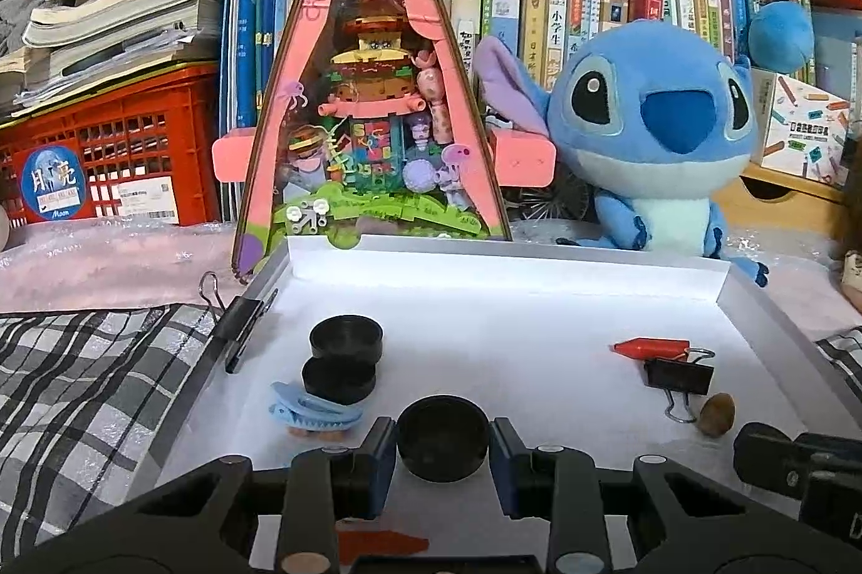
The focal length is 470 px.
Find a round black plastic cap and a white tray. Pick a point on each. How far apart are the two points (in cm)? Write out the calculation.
Round black plastic cap: at (443, 446), depth: about 16.0 cm
White tray: at (512, 260), depth: about 26.9 cm
Offset across the image: about 8.7 cm
Depth offset = 26.9 - 16.0 = 10.9 cm
Straight-line distance = sqrt(offset across the image^2 + depth offset^2) = sqrt(8.7^2 + 10.9^2) = 13.9 cm
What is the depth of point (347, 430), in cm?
17.9
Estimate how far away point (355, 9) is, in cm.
21.3
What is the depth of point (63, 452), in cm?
13.7
